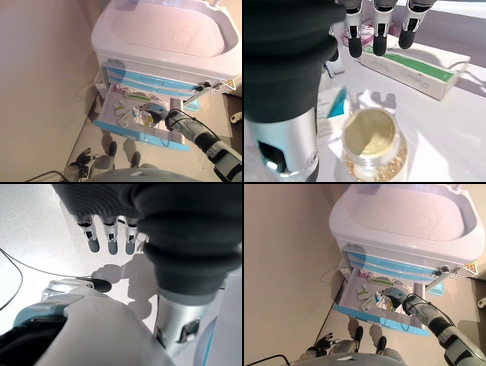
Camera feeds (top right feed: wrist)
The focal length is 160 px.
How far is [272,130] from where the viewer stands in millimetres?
53

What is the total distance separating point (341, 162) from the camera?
0.182 metres

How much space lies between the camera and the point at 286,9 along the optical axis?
1.52 inches

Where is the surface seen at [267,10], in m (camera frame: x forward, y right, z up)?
(0.037, -0.022, 0.018)

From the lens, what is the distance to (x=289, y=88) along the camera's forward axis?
0.155 feet

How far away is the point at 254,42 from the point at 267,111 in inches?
0.76

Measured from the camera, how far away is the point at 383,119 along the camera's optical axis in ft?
0.424

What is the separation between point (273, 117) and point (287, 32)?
0.026 meters

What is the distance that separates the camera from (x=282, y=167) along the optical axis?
62mm

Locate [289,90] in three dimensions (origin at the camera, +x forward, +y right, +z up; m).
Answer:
(0.048, -0.021, 0.000)

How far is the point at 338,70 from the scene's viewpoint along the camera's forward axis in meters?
0.287

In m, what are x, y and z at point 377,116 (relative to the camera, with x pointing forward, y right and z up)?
(0.131, 0.010, -0.020)

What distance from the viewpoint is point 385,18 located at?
11.0cm

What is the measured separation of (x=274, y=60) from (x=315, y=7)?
17mm

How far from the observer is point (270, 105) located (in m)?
0.048
